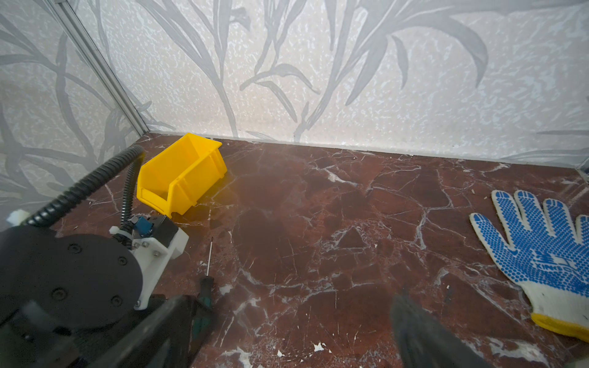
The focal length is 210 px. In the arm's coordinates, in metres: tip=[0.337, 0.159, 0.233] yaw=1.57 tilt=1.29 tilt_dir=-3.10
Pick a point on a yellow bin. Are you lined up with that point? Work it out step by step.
Yellow bin: at (175, 182)
Going straight down, the gripper lands: below the picture
Error right in the picture ≈ -0.233 m
Error up in the picture ≈ 0.264 m
Picture right, in the arm's axes = (cos(yaw), sin(yaw)) = (cos(1.57), sin(1.57)) = (0.001, 1.000)
Picture up, in the arm's axes = (-sin(yaw), cos(yaw)) = (-1.000, 0.001)
Move = error right × picture right + error up × picture up = -0.233 × (0.001, 1.000) + 0.264 × (-1.000, 0.001) = (-0.264, -0.233) m
New position = tip + move = (0.337, 0.159) + (-0.264, -0.233) = (0.073, -0.074) m
Distance to move = √((-0.264)² + (-0.233)²) = 0.352 m
Lined up (within 0.02 m)? 0.352 ≥ 0.02, so no
